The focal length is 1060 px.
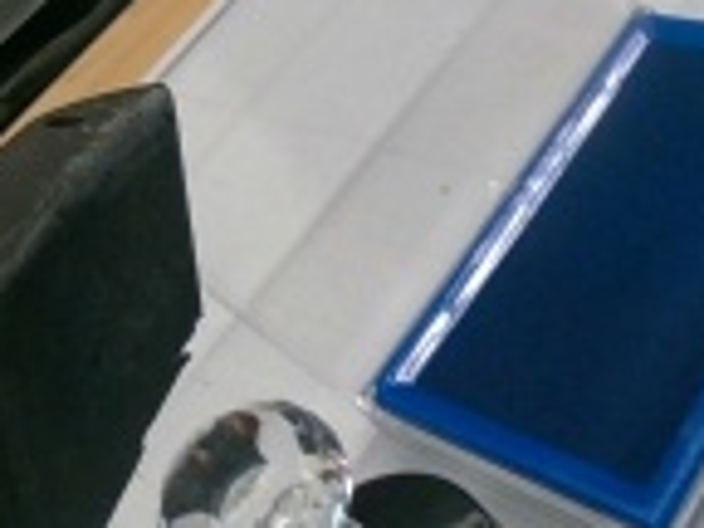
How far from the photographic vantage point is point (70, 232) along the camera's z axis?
3.39 inches

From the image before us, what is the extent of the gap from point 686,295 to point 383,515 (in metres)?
0.08

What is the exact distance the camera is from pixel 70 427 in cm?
8.5

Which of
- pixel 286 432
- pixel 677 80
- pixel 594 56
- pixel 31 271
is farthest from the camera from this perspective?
pixel 594 56

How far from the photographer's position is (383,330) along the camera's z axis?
0.29 metres

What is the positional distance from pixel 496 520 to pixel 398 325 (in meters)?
0.08

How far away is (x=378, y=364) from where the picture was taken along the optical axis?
0.28 metres

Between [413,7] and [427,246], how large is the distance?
2.59 inches

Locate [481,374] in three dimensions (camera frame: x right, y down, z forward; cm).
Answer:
(3.0, 2.5, 24.1)

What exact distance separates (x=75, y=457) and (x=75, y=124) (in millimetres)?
32

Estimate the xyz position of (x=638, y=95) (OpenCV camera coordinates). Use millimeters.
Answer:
(75, -44, 269)

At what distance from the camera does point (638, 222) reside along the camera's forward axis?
0.24 m

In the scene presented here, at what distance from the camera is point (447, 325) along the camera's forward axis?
0.25 meters

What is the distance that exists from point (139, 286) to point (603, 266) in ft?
0.53

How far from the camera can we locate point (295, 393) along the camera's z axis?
11.39 inches

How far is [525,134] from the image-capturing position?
30.5cm

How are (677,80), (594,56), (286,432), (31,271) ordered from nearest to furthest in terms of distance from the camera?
1. (31,271)
2. (286,432)
3. (677,80)
4. (594,56)

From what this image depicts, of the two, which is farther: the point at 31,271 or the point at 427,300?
the point at 427,300

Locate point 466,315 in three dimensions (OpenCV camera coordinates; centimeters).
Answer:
(2.8, 1.2, 25.3)

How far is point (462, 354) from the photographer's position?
24.7cm

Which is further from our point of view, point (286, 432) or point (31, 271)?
point (286, 432)

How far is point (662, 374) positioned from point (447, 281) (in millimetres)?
64
